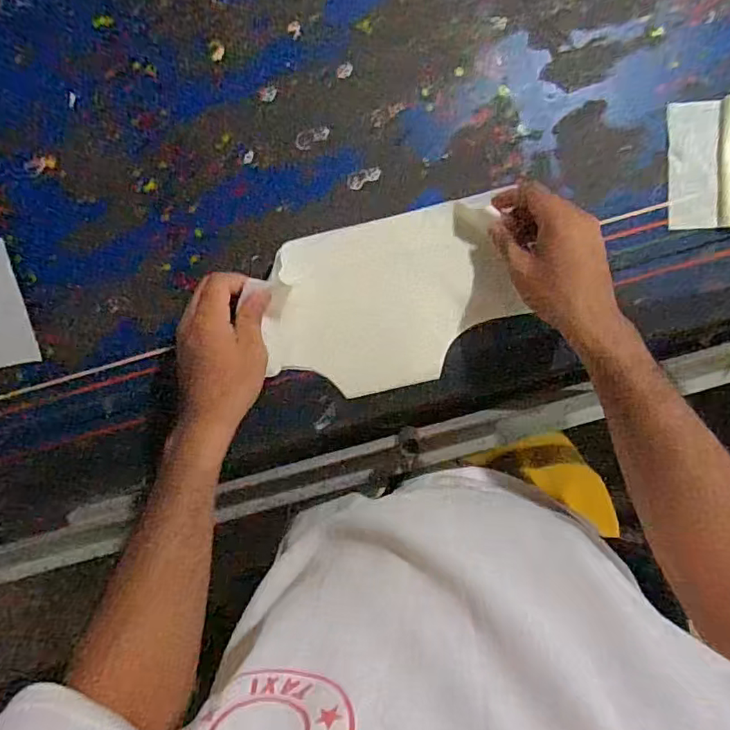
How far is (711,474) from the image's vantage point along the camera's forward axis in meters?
0.38

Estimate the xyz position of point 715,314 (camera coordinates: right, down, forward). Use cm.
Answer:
(35.4, -5.1, 54.5)

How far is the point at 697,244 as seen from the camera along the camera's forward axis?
1.738 ft

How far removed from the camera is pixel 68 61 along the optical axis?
523 mm

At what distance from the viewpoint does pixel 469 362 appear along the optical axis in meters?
0.55

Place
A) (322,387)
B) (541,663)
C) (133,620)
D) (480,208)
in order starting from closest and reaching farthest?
(541,663), (133,620), (480,208), (322,387)

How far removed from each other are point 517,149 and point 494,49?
0.10 meters

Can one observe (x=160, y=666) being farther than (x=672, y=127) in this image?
No

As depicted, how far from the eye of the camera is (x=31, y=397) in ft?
1.83

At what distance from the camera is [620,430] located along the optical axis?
42.4 cm

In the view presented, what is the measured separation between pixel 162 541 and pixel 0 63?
487 millimetres

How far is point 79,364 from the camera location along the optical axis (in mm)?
554

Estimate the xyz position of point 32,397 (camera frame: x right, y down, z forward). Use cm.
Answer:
(-34.4, 3.4, 55.7)

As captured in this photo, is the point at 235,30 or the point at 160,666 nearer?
the point at 160,666

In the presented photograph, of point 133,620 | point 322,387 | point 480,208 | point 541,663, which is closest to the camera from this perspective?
point 541,663

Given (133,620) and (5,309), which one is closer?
(133,620)

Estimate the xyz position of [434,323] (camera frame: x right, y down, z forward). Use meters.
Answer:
(0.070, -0.041, 0.540)

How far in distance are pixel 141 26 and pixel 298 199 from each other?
0.22 meters

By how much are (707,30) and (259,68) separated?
42.2 cm

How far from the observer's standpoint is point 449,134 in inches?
20.69

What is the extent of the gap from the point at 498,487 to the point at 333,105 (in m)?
0.42

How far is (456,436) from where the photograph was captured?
1.748 ft

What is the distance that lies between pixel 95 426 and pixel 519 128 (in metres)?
0.53
